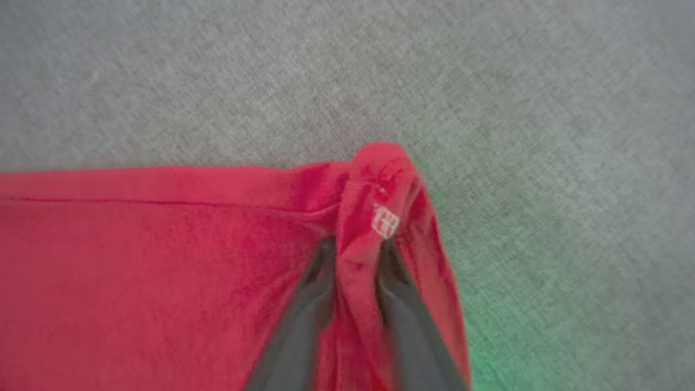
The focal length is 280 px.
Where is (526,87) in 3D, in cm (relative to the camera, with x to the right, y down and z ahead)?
(6.3, -3.8, 9.9)

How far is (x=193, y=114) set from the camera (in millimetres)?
92

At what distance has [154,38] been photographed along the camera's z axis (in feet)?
0.300

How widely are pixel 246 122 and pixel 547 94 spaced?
105mm

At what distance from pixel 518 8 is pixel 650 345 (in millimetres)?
135

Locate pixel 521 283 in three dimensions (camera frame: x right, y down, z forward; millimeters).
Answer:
(60, 30, 96)

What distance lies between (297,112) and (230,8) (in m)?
0.042

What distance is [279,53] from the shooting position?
9.3cm

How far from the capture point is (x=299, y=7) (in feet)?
0.308

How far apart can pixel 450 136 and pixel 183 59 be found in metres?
0.092

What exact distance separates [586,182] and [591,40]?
0.177 feet

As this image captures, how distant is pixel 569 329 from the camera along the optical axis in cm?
9.7

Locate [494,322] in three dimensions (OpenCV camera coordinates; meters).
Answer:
(0.050, 0.043, 0.096)

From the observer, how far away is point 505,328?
0.096 meters

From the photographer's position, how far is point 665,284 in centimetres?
10.1

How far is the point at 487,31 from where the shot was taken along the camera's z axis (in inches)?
3.88

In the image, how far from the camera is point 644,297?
0.328 ft

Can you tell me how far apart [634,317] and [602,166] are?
5.7 cm
